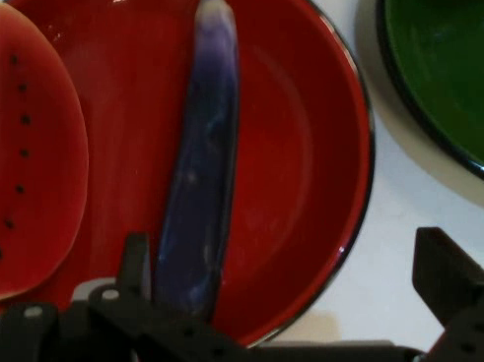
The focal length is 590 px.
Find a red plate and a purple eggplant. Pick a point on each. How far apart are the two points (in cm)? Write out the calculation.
Red plate: at (297, 126), depth ≈ 34.6 cm
Purple eggplant: at (203, 164), depth ≈ 31.5 cm
Difference in the image plane ≈ 6.0 cm
Depth difference = 34.6 - 31.5 = 3.1 cm
Straight-line distance = sqrt(difference in the image plane^2 + depth difference^2) = sqrt(6.0^2 + 3.1^2) = 6.8 cm
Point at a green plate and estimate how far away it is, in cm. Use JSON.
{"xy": [435, 76], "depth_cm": 33.5}
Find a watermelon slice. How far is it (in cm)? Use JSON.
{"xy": [26, 164], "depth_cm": 30.2}
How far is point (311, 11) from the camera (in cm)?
32.8
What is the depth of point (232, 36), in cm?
33.5
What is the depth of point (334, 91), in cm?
32.7
